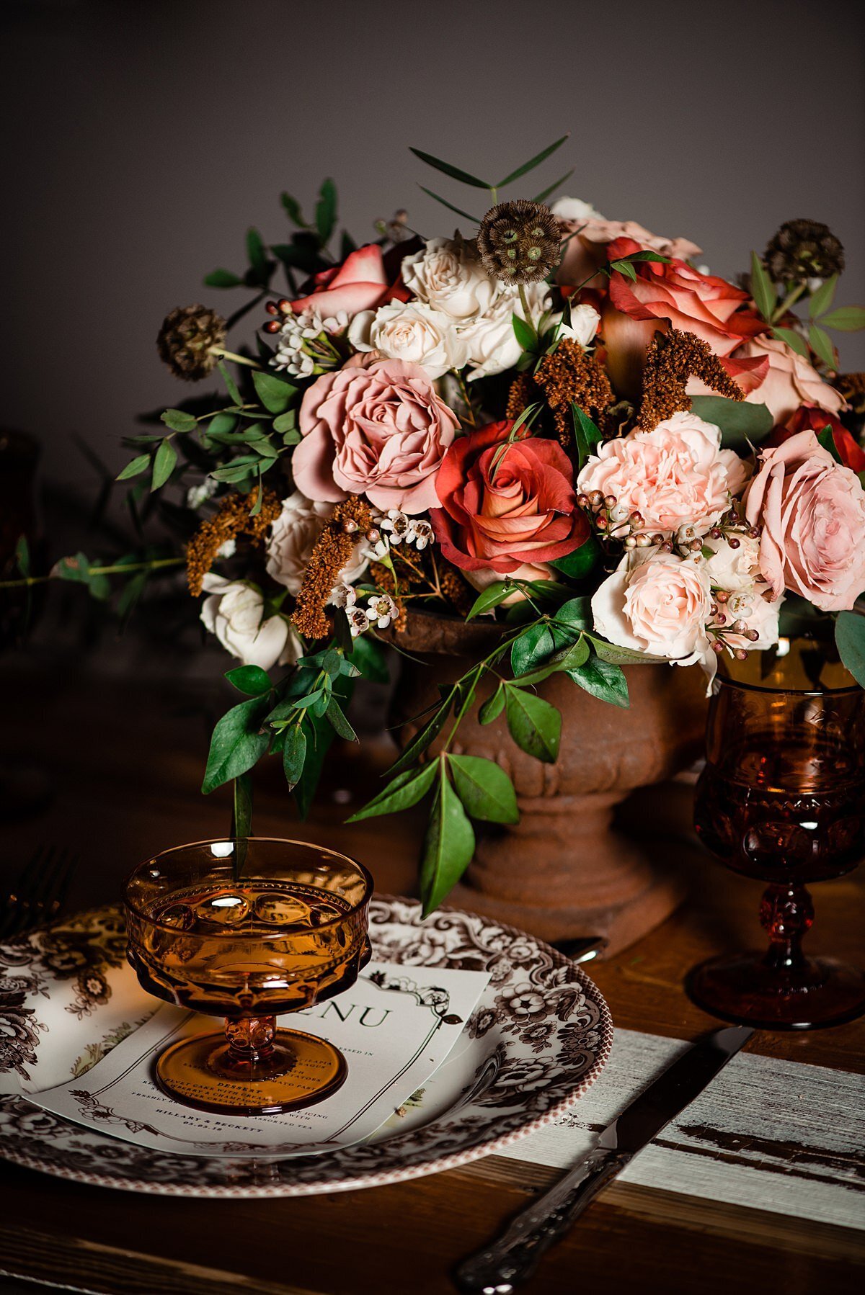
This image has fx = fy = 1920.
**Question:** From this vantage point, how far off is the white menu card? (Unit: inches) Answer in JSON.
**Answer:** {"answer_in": 32.7}

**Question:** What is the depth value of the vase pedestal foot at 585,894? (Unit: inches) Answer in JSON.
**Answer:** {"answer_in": 37.5}

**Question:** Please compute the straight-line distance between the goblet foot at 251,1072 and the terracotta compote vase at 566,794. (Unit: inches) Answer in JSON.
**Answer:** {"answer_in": 8.9}

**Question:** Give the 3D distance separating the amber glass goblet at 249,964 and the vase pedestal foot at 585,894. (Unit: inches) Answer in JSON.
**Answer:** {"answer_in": 8.9}

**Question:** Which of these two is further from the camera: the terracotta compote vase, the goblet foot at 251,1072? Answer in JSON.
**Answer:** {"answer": "terracotta compote vase"}

